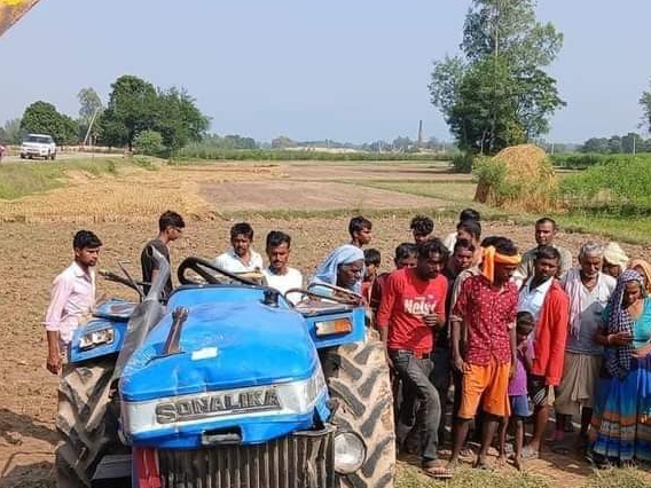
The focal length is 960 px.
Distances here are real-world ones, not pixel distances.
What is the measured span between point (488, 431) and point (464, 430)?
20 centimetres

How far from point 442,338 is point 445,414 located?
27.6 inches

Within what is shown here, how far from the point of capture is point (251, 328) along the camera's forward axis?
405 cm

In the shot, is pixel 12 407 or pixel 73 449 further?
pixel 12 407

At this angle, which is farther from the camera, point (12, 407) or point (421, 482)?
point (12, 407)

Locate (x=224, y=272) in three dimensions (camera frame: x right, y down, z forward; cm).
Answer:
(-57, 16, 537)

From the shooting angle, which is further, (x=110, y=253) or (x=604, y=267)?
(x=110, y=253)

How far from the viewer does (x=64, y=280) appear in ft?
22.7

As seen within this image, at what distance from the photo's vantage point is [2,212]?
26.7m

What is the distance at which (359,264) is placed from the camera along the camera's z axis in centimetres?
737

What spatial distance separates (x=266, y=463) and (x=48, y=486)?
306 cm

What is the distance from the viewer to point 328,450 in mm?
3769

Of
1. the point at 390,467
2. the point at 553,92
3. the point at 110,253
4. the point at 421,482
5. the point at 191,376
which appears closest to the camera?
the point at 191,376

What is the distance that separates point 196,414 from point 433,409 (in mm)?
3445

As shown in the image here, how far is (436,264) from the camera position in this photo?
22.6 ft

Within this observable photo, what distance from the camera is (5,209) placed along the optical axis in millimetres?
27540

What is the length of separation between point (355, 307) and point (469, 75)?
61224mm

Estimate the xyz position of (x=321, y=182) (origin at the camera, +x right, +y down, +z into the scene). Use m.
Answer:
(-0.21, -3.10, 49.48)

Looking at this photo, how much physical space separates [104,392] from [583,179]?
2640 centimetres

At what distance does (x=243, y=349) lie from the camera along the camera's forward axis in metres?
3.77

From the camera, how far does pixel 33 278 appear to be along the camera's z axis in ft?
50.5

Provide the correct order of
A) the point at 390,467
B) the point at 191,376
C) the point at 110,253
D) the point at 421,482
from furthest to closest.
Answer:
the point at 110,253 → the point at 421,482 → the point at 390,467 → the point at 191,376

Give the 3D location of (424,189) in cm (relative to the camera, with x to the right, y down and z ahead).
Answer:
(429, -233, 4206)
